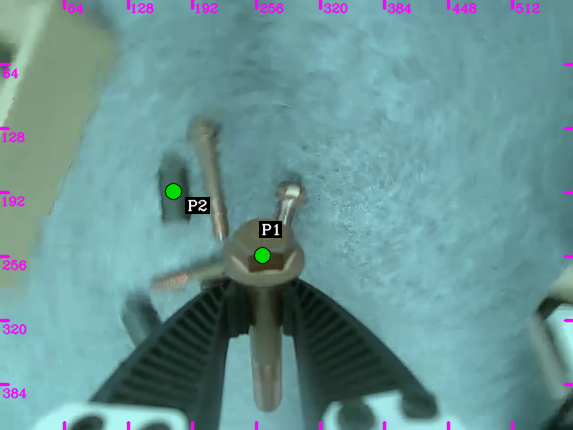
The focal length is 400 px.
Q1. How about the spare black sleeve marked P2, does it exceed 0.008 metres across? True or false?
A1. True.

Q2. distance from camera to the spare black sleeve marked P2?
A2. About 0.245 metres.

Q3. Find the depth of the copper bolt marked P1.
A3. About 0.102 metres.

